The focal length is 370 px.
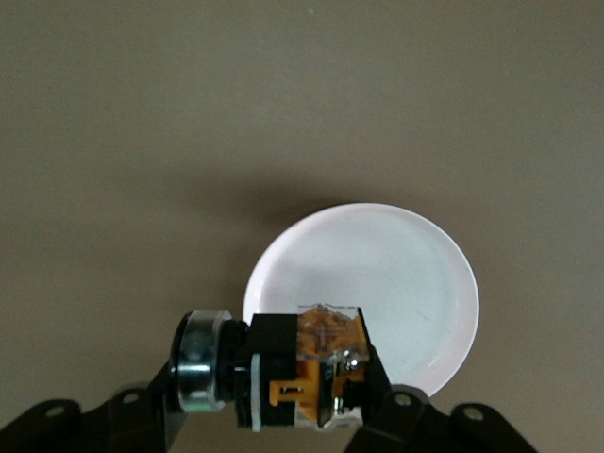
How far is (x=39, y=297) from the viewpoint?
303 millimetres

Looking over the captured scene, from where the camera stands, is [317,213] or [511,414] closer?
[317,213]

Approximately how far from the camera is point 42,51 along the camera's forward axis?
261 mm

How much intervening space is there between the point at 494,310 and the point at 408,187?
13.2 cm

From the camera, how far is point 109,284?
30.0 cm

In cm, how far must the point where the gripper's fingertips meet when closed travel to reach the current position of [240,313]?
15.0

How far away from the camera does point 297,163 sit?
28.0 cm

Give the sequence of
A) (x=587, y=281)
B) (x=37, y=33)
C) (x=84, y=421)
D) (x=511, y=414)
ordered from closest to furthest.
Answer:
1. (x=84, y=421)
2. (x=37, y=33)
3. (x=587, y=281)
4. (x=511, y=414)

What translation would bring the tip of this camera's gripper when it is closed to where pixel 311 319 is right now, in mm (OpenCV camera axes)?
(14, -26, -30)

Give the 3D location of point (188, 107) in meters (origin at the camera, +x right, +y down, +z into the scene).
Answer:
(-0.086, -0.090, 0.270)

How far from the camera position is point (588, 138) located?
27.7 cm

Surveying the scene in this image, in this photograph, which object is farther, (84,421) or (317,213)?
(317,213)

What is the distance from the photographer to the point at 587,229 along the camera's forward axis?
29.2 centimetres

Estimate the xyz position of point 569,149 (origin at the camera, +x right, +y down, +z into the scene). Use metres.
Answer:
(0.204, -0.061, 0.278)

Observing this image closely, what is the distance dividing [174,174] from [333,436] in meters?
0.272

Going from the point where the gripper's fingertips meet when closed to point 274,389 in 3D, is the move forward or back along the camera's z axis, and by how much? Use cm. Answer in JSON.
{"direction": "back", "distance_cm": 4.9}

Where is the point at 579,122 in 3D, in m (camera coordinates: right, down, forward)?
(0.209, -0.080, 0.274)

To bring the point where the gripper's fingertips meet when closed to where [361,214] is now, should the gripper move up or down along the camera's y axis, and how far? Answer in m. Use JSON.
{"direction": "up", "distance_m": 0.070}

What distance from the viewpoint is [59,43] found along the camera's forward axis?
0.260 metres

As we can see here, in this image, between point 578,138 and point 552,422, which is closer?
point 578,138

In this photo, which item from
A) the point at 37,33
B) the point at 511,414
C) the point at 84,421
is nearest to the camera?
the point at 84,421

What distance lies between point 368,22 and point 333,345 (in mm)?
233

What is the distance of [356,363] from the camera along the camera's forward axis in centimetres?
11.8

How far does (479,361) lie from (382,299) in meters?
0.108

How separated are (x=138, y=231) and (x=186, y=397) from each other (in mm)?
202

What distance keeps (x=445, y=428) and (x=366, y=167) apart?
205 mm

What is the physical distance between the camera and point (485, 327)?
1.019 feet
